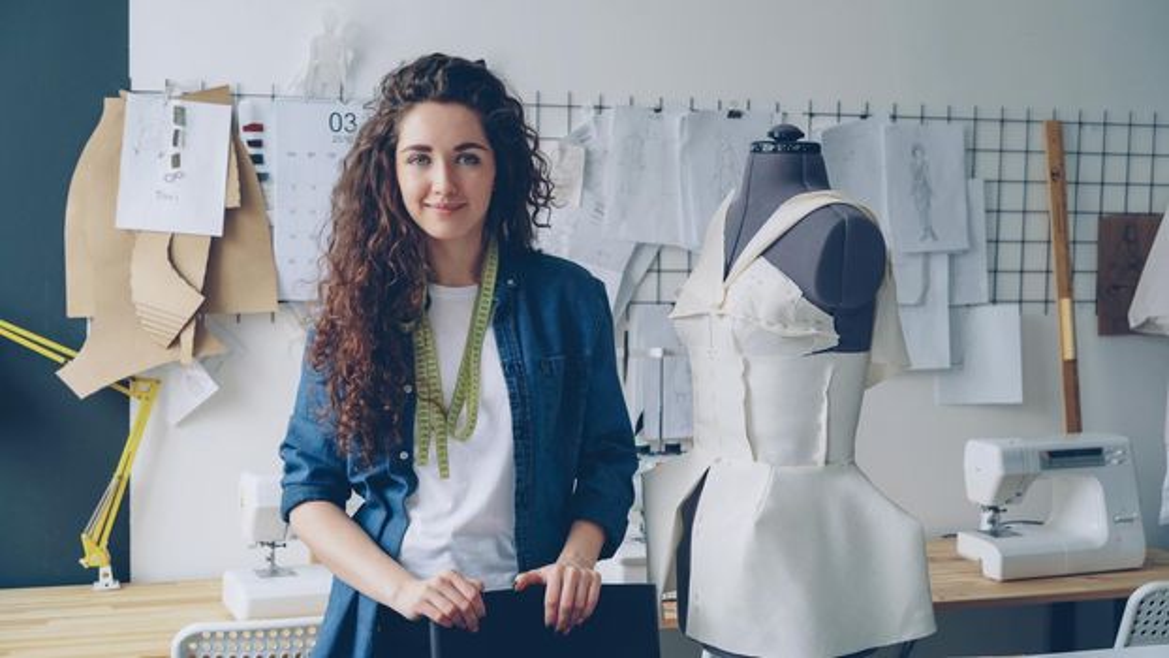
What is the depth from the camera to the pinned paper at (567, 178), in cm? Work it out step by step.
Edges: (569, 142), (563, 207)
Real size across the line of sight ≈ 14.0 cm
Size in the image = √((569 − 563)² + (207 − 142)²) = 65 px
Focal length ≈ 1200 px
Depth = focal length × real size ÷ size in the image = 1200 × 14.0 ÷ 65 = 258.5 cm
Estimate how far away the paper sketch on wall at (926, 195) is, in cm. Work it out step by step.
Edges: (919, 123), (924, 253)
Real size across the line of sight ≈ 29.6 cm
Size in the image = √((924 − 919)² + (253 − 123)²) = 130 px
Depth = focal length × real size ÷ size in the image = 1200 × 29.6 ÷ 130 = 273.2 cm
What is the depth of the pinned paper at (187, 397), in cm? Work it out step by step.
Edges: (166, 419), (215, 379)
Real size across the line of sight ≈ 12.5 cm
Size in the image = √((215 − 166)² + (419 − 379)²) = 63 px
Depth = focal length × real size ÷ size in the image = 1200 × 12.5 ÷ 63 = 238.1 cm
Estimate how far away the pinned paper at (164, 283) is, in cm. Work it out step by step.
Edges: (166, 233), (166, 348)
Real size across the line of sight ≈ 21.9 cm
Size in the image = 348 − 233 = 115 px
Depth = focal length × real size ÷ size in the image = 1200 × 21.9 ÷ 115 = 228.5 cm
